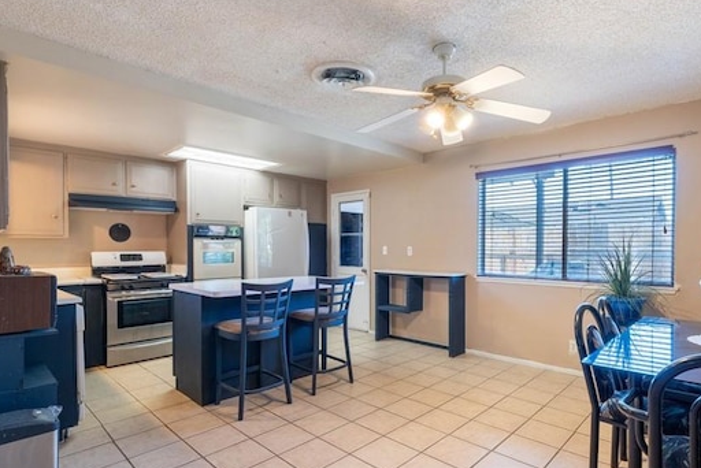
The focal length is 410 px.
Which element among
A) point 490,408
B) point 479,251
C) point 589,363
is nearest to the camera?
point 589,363

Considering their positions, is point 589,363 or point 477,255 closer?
point 589,363

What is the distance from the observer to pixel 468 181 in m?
4.43

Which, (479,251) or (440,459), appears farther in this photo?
(479,251)

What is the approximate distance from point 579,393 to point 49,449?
340 centimetres

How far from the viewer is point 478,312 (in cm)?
429

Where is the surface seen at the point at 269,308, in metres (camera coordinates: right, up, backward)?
(-0.59, -0.55, -3.02)

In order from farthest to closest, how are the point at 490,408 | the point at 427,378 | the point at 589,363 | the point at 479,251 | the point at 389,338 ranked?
1. the point at 389,338
2. the point at 479,251
3. the point at 427,378
4. the point at 490,408
5. the point at 589,363

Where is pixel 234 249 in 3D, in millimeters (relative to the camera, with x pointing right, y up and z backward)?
(-1359, -199, -4978)

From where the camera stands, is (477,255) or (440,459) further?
(477,255)

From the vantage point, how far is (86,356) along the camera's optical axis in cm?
400

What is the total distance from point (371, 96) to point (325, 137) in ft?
2.75

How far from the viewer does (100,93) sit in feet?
9.28

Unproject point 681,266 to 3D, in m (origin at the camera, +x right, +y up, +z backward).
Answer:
(2.60, -0.25, -3.01)

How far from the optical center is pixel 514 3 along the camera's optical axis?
187 centimetres

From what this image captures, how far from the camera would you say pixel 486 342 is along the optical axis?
13.8ft

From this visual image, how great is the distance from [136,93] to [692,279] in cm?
422

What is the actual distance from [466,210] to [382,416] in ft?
8.19

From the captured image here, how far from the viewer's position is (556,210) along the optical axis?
3781 mm

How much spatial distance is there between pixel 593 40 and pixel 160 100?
2.70 metres

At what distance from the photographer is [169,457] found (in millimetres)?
2301

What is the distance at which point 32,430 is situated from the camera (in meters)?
1.78

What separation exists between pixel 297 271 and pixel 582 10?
13.6 feet
